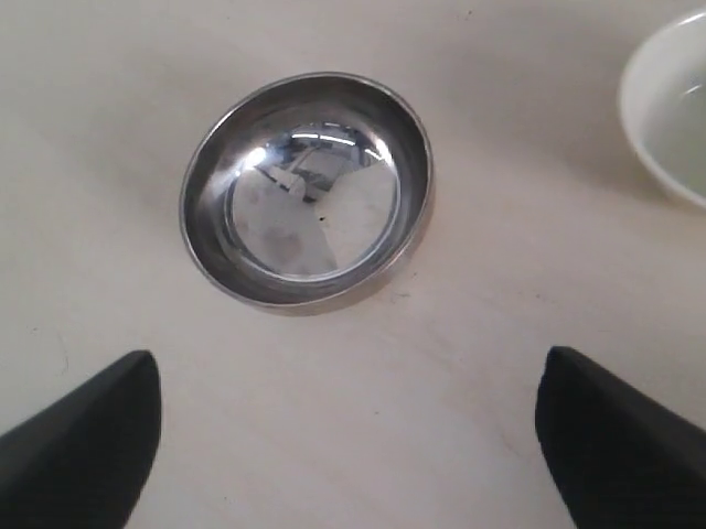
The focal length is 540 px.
Operator: left or right of the gripper, the white bowl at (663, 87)?
(A) left
(B) right
Robot: (B)
Operator: Which direction along the image's vertical axis must the gripper shift to point at the white bowl?
(A) up
(B) down
Robot: (A)
Operator: distance camera the white bowl
(A) 0.31 m
(B) 0.21 m
Robot: (A)
